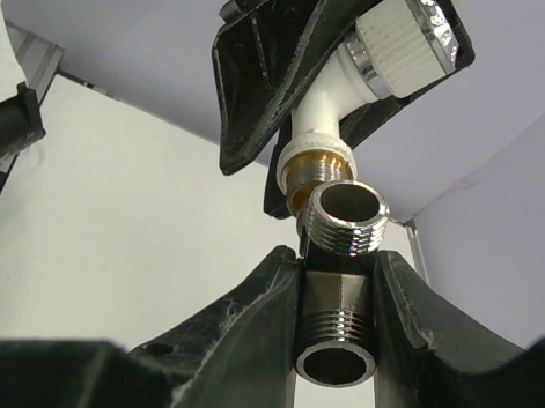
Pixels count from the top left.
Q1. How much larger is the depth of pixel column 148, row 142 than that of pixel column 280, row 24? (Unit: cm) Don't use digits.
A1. Fifty-five centimetres

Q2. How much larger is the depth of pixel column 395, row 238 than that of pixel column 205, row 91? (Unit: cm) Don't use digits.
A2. Seventeen centimetres

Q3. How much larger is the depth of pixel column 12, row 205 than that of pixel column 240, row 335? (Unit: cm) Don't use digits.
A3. Fifty-three centimetres

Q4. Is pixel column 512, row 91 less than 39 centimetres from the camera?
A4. Nope

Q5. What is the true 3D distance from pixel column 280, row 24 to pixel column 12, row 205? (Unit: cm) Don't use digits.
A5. Forty-nine centimetres

